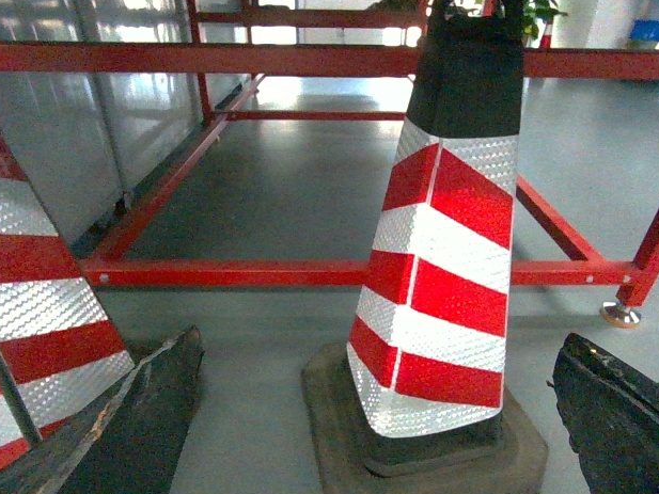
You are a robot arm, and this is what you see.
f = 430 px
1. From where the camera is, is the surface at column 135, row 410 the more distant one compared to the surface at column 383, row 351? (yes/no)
no
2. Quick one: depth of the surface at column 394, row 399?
The image puts the surface at column 394, row 399 at a depth of 22.7 inches.
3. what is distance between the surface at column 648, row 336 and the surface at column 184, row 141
The vector from the surface at column 648, row 336 to the surface at column 184, row 141 has a length of 67.8 inches.
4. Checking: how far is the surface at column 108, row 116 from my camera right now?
In this image, the depth of the surface at column 108, row 116 is roughly 47.9 inches.
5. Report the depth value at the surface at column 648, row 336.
Looking through the camera, the surface at column 648, row 336 is about 36.4 inches away.
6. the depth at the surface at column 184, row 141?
The surface at column 184, row 141 is at a depth of 72.3 inches.
